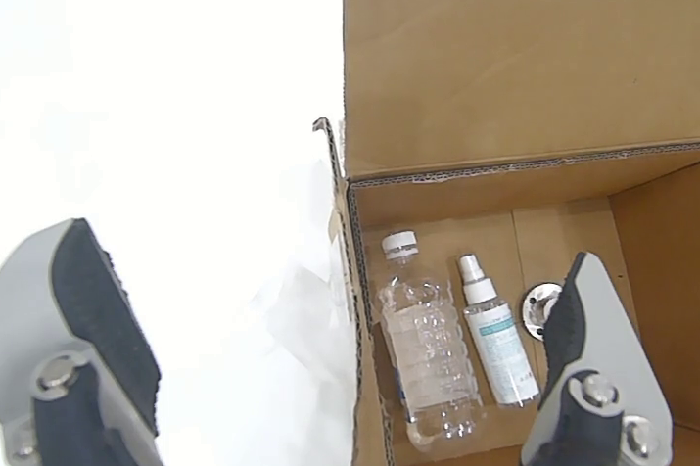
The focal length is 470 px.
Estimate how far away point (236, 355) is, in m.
0.42
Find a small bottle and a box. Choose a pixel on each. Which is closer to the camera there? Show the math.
Small bottle: at (502, 356), depth ≈ 40.9 cm
Box: at (529, 116), depth ≈ 28.2 cm
Compare the depths: 28.2 < 40.9
Closer to the camera: box
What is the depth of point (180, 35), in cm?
46.8
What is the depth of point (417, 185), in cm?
31.7
